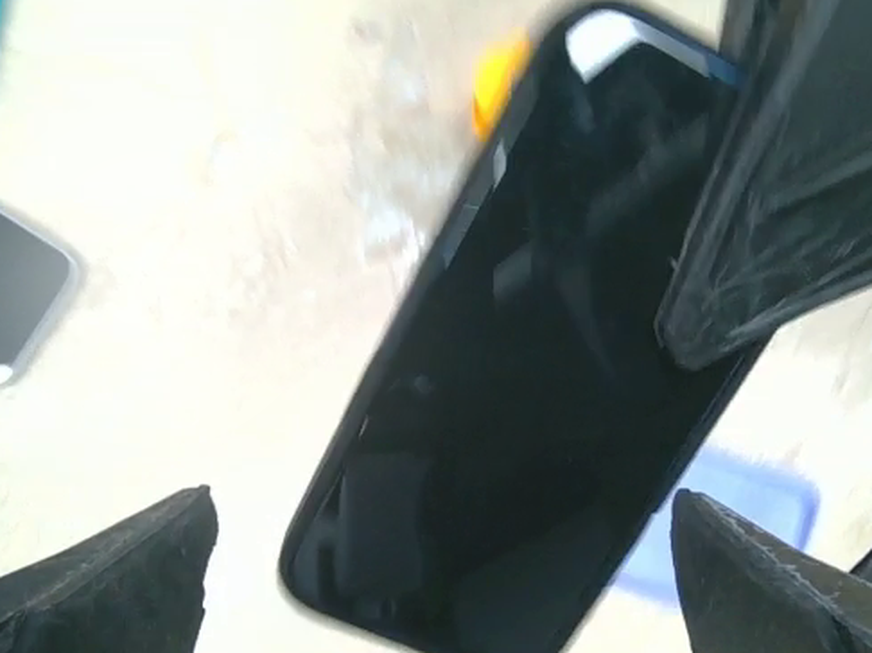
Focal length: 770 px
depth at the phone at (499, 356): 159 mm
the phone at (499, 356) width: 71 mm
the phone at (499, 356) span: 143 mm
